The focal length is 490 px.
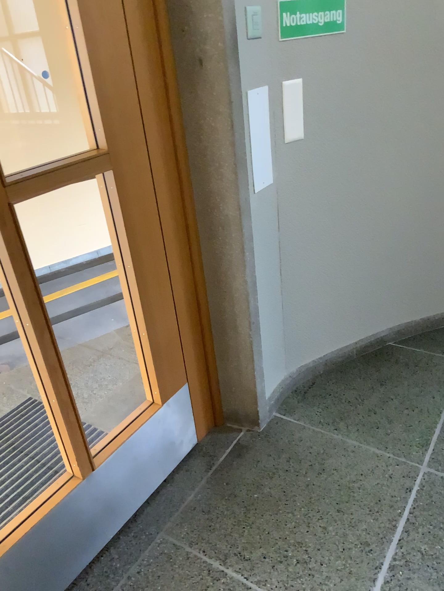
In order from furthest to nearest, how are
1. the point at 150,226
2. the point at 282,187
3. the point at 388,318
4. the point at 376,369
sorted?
the point at 388,318
the point at 376,369
the point at 282,187
the point at 150,226

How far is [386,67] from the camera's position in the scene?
1904 millimetres

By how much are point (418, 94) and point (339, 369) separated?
4.11 feet

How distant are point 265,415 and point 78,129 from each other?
4.35ft

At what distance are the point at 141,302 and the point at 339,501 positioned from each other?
0.97 m

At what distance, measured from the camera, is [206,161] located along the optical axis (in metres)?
1.57

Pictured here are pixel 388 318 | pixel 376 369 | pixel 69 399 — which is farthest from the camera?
pixel 388 318

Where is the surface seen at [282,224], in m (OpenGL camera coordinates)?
(0.24, 0.26, -1.92)

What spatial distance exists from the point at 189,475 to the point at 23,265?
108 centimetres

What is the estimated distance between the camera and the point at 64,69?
1264 mm

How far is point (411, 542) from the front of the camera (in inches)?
60.5

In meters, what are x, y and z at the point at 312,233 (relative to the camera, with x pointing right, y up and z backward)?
(0.38, 0.23, -2.03)

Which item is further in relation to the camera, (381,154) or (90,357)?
(90,357)

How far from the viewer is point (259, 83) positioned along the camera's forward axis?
1629 millimetres

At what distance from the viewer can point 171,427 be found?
1849 millimetres

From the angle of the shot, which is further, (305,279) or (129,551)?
(305,279)

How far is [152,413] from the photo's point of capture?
1.75 m

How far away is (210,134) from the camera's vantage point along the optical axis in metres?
1.52

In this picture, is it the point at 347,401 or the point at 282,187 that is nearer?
the point at 282,187

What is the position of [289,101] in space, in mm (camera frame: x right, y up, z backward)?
(243, 670, -1750)

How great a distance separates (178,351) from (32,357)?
62 cm

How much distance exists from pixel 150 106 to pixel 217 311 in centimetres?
76

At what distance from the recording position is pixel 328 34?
1733 millimetres
